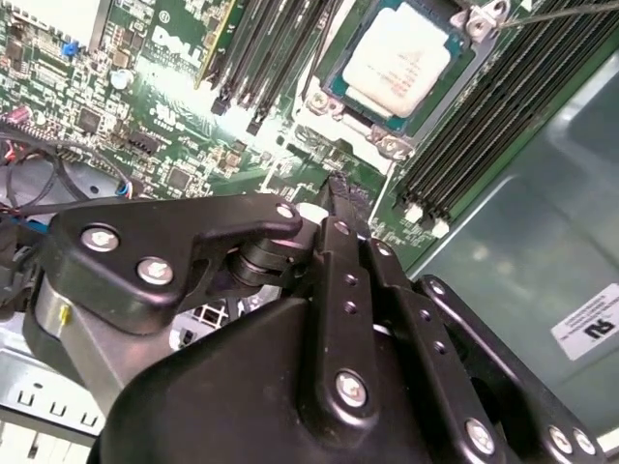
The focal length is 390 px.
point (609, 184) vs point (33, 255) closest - Point (609, 184)
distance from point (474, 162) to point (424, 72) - 0.063 m
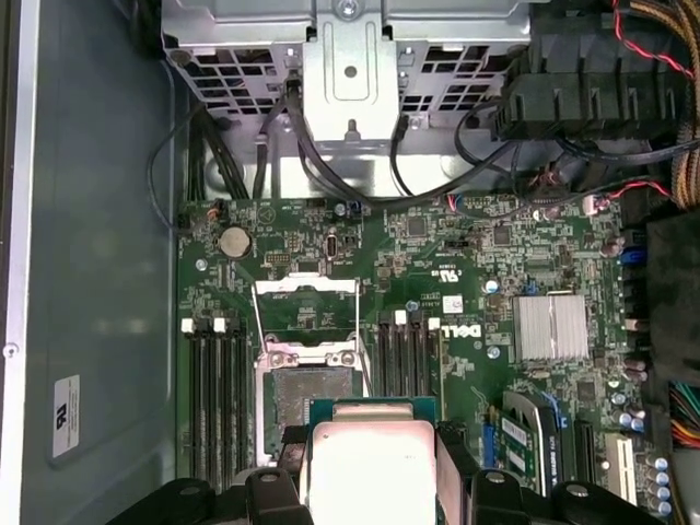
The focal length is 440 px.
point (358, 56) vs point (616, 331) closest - Point (358, 56)
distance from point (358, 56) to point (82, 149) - 0.138 m
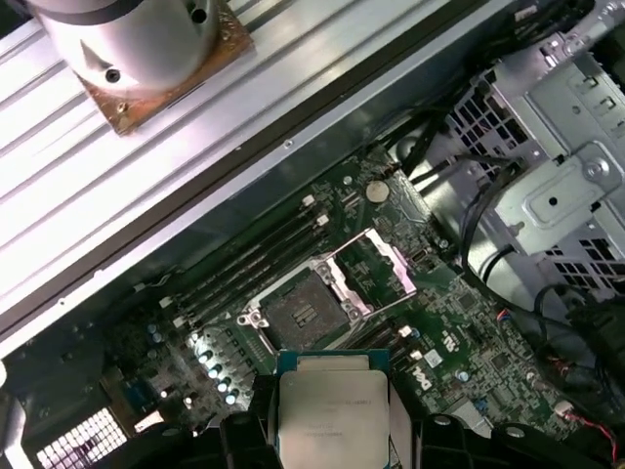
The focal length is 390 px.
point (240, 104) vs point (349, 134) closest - Point (349, 134)
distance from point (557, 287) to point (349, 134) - 0.241 m
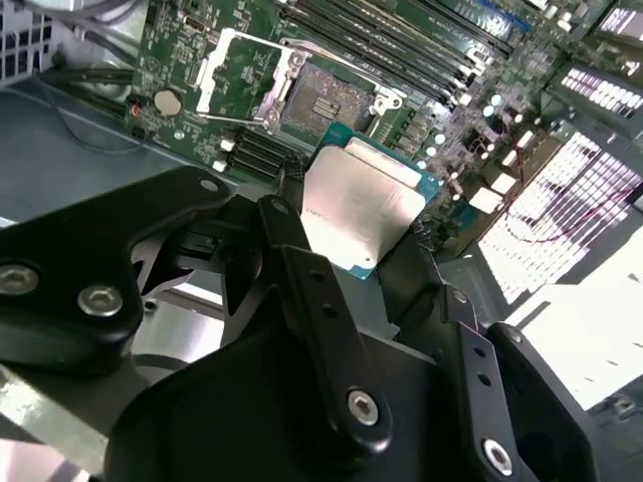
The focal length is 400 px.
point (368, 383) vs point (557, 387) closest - Point (368, 383)
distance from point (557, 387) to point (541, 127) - 0.275 m
